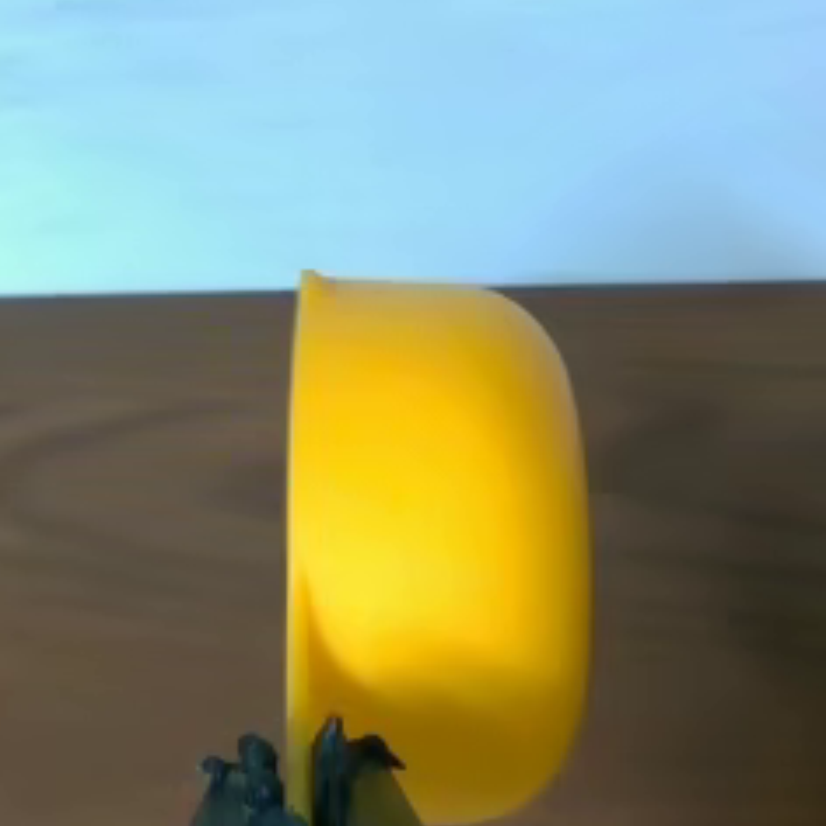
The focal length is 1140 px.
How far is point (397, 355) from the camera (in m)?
0.108
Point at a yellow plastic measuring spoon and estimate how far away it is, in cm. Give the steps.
Pixel: (439, 509)
Edge pixels: (288, 549), (586, 549)
Apparent span = 586 − 288 = 298 px
Physical span ≈ 2.8 cm
Distance from the camera = focal length × physical span ÷ apparent span = 1140 × 2.8 ÷ 298 = 10.7 cm
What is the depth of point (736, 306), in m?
0.446
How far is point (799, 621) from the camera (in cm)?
36.0
